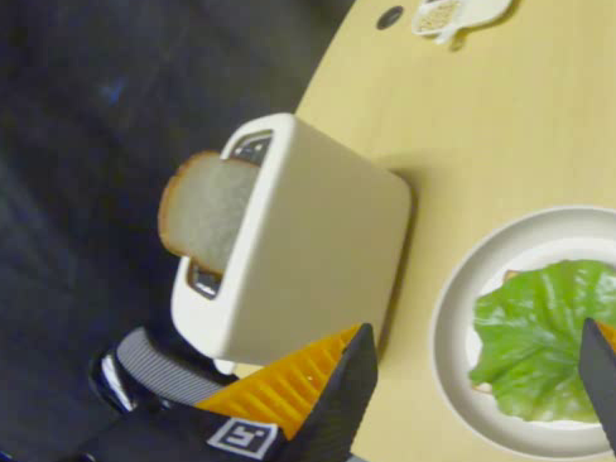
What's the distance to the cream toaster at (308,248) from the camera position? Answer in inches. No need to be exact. About 13 in.
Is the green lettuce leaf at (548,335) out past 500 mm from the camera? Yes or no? No.
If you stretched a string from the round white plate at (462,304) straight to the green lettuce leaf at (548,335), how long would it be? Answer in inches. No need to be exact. About 3 in.
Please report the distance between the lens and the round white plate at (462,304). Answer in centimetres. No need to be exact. About 30 cm.
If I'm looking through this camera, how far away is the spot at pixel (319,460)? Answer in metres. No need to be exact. About 0.09 m.
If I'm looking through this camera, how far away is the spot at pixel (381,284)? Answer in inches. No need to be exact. About 14 in.
